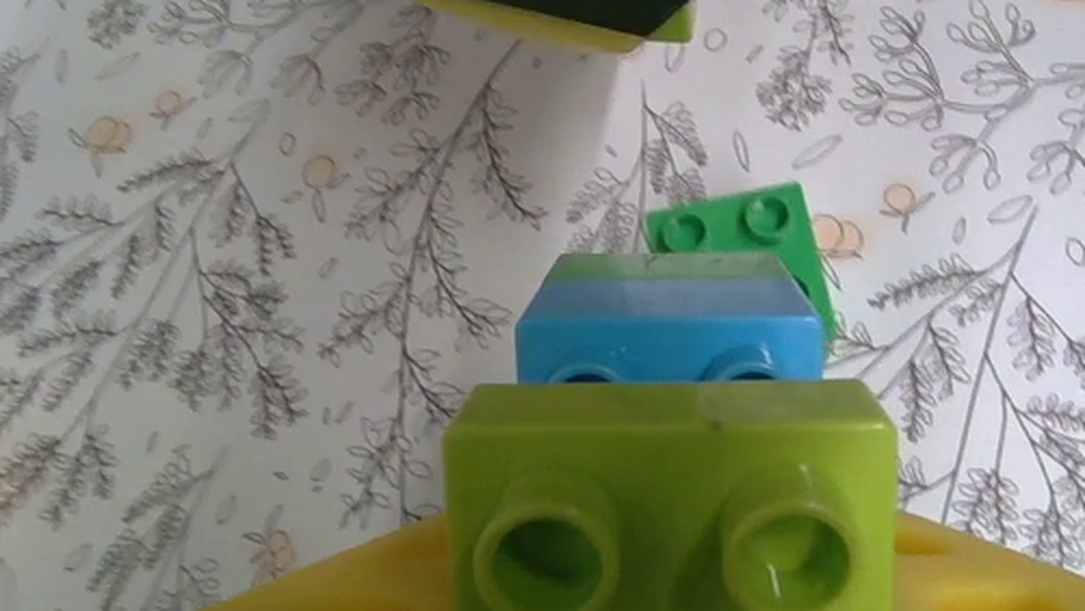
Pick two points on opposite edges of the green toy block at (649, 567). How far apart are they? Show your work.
Real size ≈ 3.4 cm
Edges: (453, 567), (893, 567)
Apparent size = 893 - 453 = 440 px
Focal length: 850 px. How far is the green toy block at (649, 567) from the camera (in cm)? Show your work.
Distance from the camera = focal length * real size / apparent size = 850 * 3.4 / 440 = 6.6 cm
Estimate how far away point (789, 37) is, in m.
0.22
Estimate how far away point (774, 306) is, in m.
0.09
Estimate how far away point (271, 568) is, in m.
0.19
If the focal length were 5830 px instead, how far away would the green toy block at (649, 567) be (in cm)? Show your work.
Distance from the camera = focal length * real size / apparent size = 5830 * 3.4 / 440 = 45.0 cm
